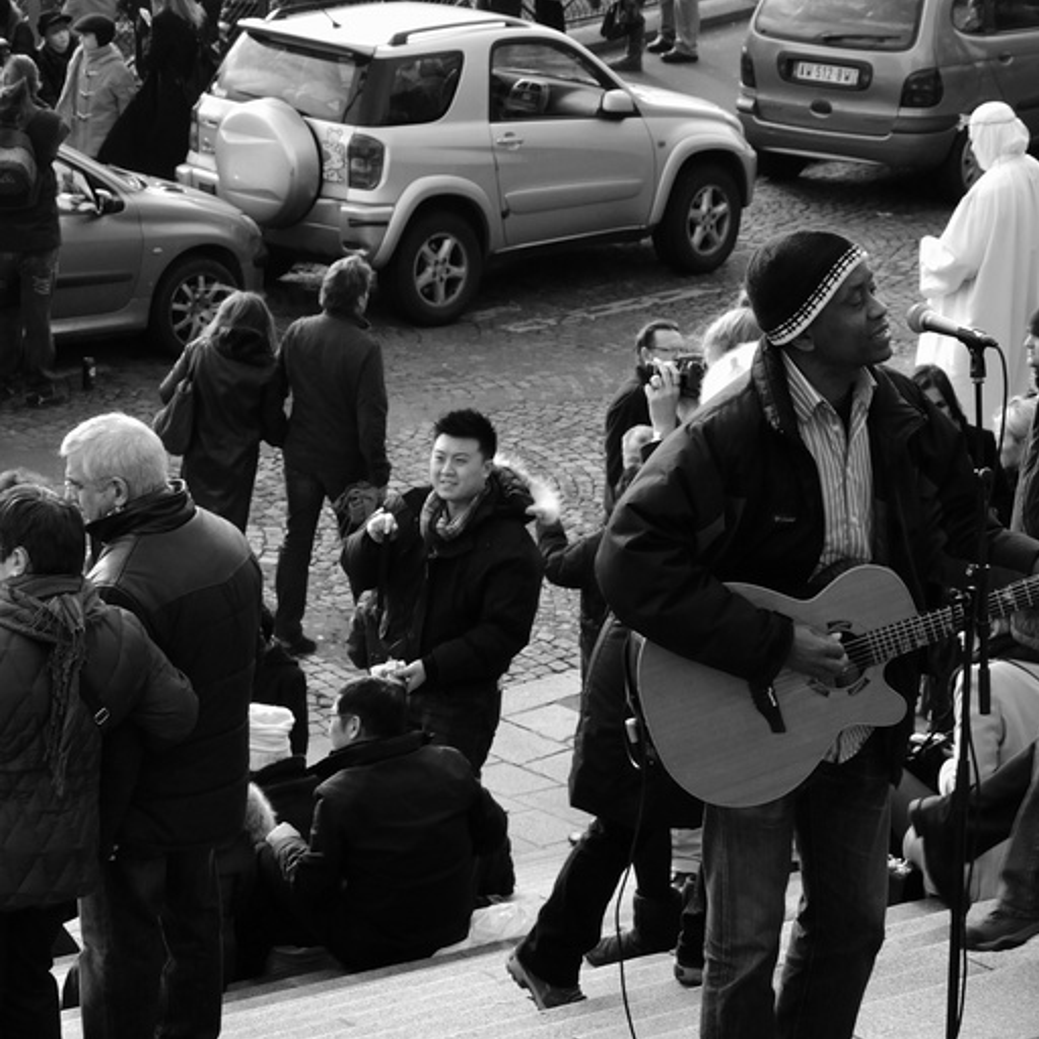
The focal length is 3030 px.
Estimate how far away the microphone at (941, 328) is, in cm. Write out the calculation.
Edges: (906, 313), (1002, 355)
Actual size across the line of sight ≈ 22.6 cm
Apparent size = √((1002 − 906)² + (355 − 313)²) = 105 px
Distance from the camera = focal length × actual size ÷ apparent size = 3030 × 22.6 ÷ 105 = 652.2 cm
